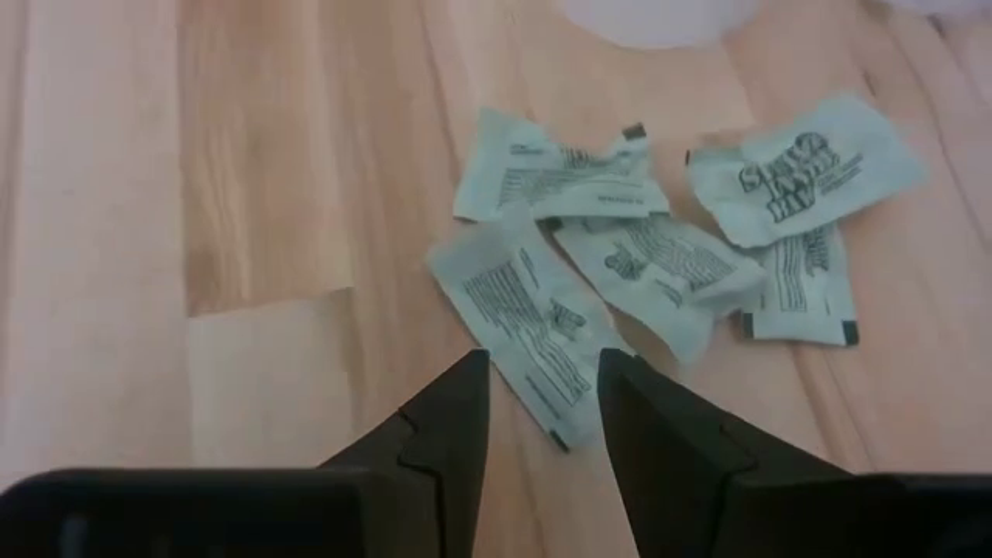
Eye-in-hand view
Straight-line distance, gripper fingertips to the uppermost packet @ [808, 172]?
4.2 inches.
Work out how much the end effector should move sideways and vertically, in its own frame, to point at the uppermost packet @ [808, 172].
Right 3.3 inches and up 1.3 inches.
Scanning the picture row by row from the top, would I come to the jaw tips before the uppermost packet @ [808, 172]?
No.
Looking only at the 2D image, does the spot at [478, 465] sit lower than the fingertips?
Yes.
